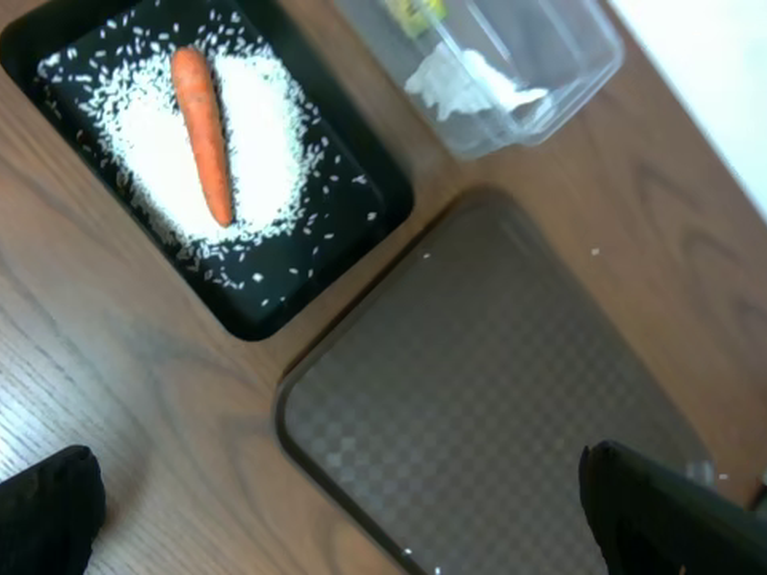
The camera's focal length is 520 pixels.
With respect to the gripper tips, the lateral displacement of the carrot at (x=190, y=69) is 10.8 cm left.
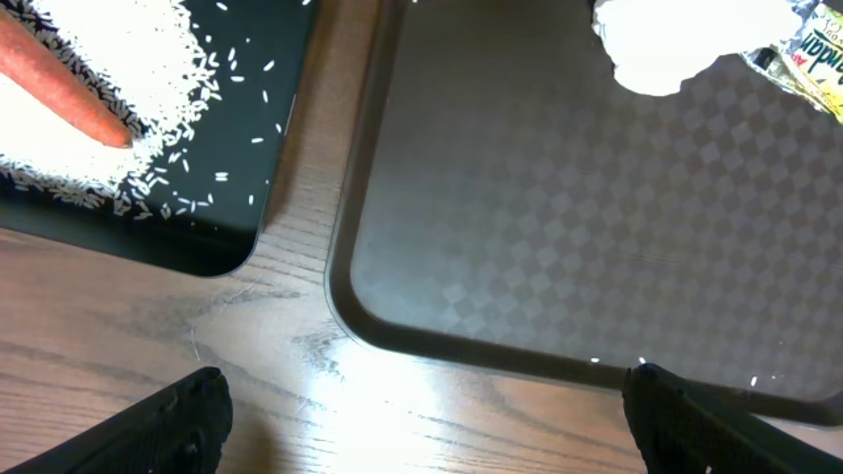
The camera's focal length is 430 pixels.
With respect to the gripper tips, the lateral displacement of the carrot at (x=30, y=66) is 19.4 cm left.
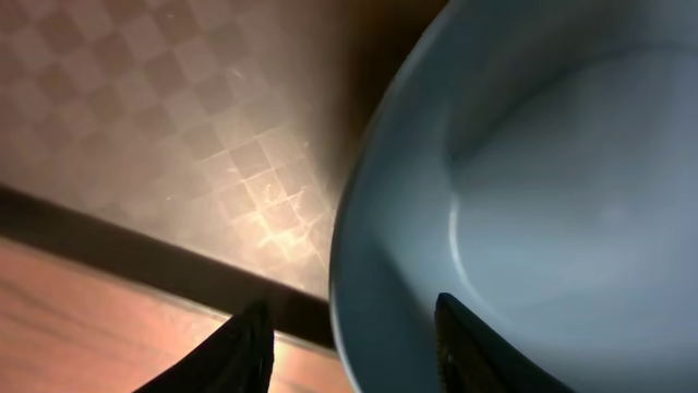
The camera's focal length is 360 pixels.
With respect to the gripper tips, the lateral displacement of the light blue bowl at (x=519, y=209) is 6.8 cm right.
